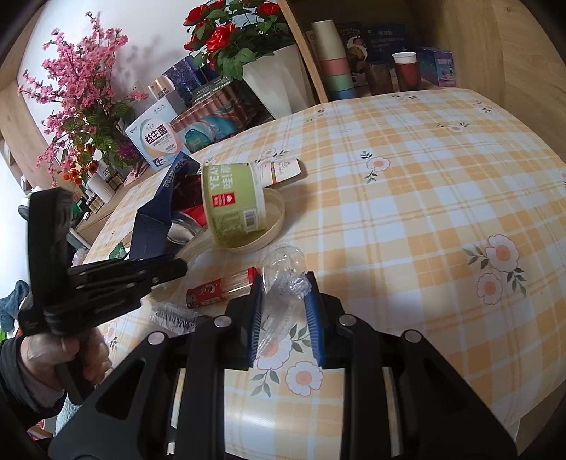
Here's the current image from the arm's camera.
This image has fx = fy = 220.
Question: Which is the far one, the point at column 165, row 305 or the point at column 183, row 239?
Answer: The point at column 183, row 239.

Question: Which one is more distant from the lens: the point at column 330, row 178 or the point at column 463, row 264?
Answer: The point at column 330, row 178.

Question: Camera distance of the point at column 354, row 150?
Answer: 28.1cm.

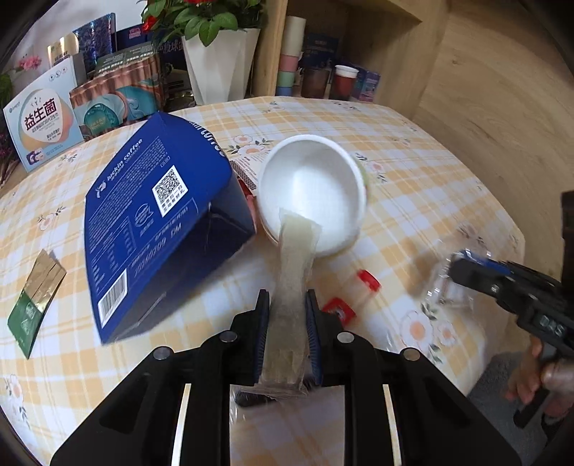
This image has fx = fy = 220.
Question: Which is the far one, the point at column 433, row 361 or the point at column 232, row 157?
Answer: The point at column 232, row 157.

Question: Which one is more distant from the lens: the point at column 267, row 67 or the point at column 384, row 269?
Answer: The point at column 267, row 67.

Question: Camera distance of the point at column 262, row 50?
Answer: 35.6cm.

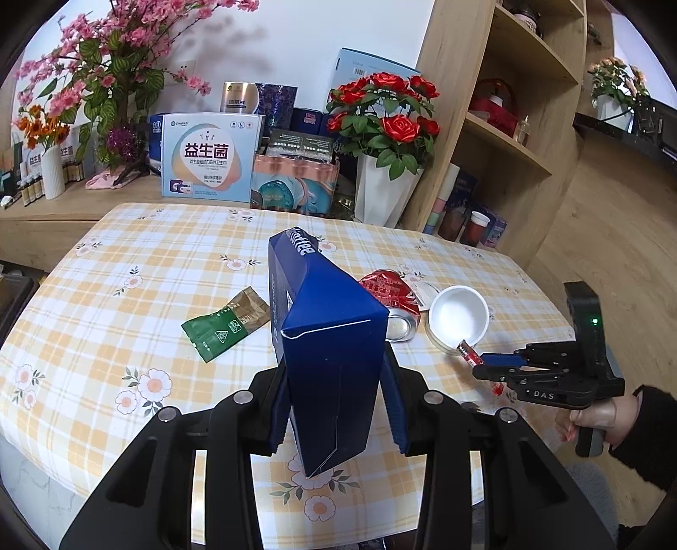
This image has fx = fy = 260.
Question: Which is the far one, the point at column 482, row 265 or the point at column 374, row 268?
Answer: The point at column 482, row 265.

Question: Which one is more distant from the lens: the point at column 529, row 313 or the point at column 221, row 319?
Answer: The point at column 529, row 313.

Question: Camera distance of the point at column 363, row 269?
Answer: 46.2cm.

